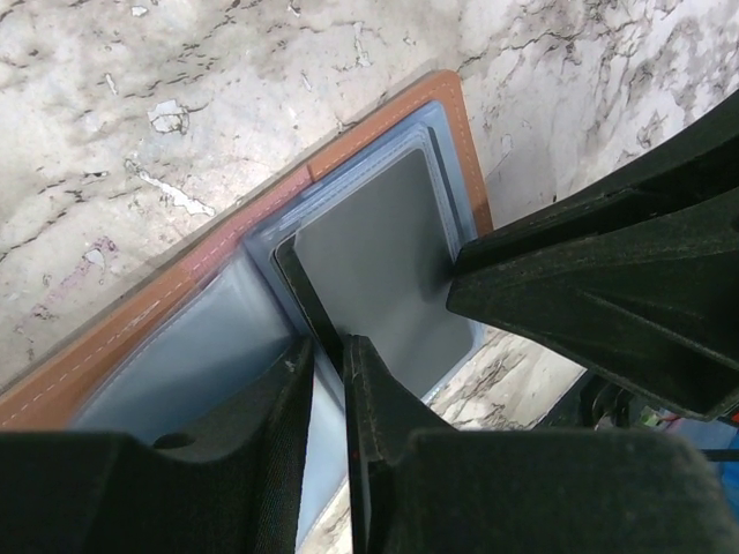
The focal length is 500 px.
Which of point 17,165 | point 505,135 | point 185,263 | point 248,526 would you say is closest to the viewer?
point 248,526

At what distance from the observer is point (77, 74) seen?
0.097 m

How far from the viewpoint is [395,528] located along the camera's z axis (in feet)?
0.136

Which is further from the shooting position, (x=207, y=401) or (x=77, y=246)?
(x=207, y=401)

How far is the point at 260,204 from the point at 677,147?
112 millimetres

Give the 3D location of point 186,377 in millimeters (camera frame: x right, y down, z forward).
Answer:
(-45, 25, 121)

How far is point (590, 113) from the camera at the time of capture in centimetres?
23.1

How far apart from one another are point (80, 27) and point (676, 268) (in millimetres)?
146

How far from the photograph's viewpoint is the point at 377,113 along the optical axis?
14.8 centimetres

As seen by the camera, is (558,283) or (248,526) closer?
(248,526)

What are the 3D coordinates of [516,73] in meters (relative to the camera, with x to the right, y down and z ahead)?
(0.055, -0.076, 0.188)

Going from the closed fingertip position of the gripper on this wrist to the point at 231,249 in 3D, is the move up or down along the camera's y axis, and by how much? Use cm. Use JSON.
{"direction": "up", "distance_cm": 2.7}

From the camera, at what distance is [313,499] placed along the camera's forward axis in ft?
0.527

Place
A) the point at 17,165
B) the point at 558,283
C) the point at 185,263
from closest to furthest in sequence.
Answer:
the point at 17,165 < the point at 185,263 < the point at 558,283

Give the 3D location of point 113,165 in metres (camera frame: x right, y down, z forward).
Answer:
(-0.055, -0.024, 0.106)

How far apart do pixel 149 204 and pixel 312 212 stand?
4.1 cm

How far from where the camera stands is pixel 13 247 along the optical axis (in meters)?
0.097

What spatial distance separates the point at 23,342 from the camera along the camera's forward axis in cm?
10.3

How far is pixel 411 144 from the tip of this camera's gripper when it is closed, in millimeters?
65

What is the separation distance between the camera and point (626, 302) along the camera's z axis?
14.0cm

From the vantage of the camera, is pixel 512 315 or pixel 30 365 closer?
pixel 30 365

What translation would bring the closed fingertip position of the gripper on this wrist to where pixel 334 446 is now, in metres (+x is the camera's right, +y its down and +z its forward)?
(0.001, 0.034, 0.012)

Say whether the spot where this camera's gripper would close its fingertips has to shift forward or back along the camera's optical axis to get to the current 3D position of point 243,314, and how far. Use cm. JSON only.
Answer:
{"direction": "back", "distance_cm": 2.1}

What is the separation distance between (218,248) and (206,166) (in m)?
0.020

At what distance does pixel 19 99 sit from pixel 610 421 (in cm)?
35.7

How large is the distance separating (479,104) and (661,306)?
90mm

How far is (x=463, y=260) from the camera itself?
16.5 cm
